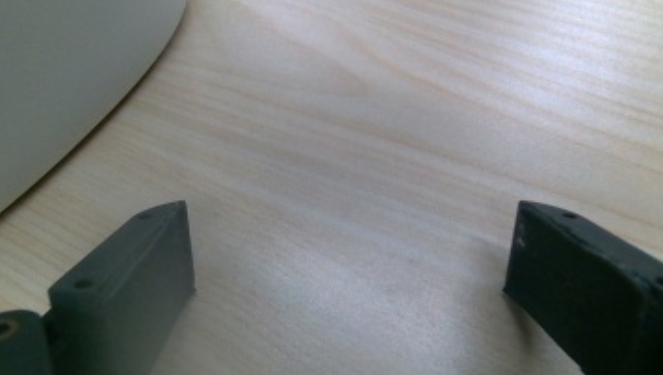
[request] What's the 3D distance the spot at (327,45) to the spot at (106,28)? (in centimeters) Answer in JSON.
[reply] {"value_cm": 8.4}
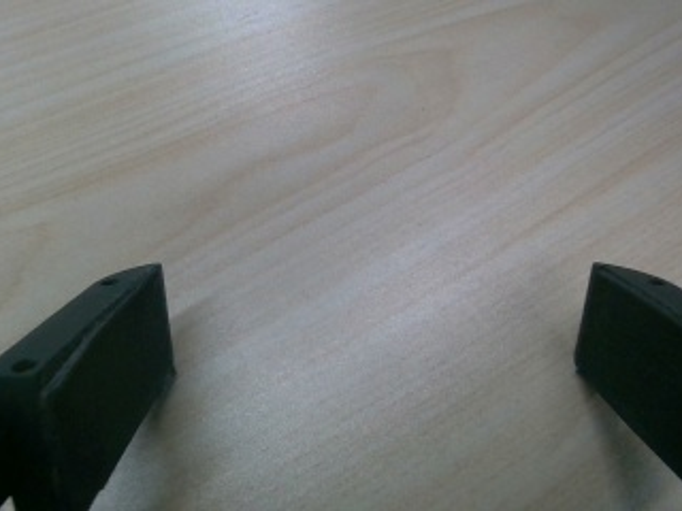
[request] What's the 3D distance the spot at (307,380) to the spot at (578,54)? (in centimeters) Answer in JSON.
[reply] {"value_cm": 13.1}
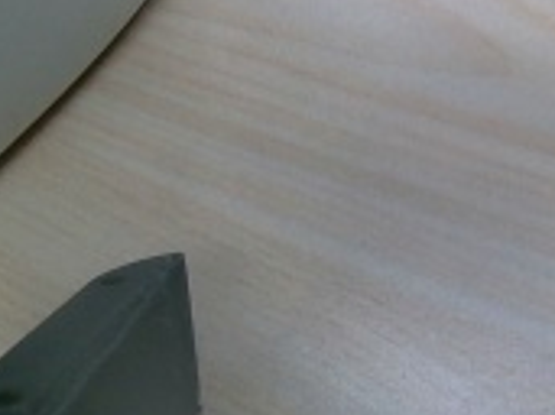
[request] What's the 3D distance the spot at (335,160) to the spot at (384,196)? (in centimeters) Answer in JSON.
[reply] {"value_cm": 1.3}
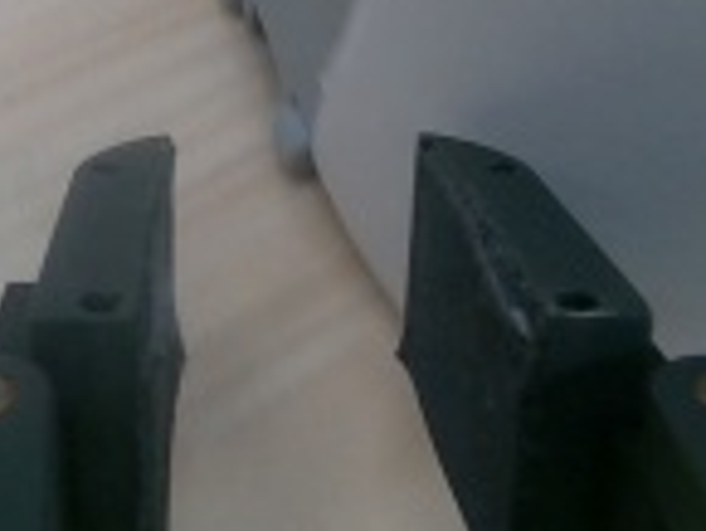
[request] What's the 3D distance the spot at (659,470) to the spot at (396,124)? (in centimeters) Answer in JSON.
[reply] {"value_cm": 5.0}
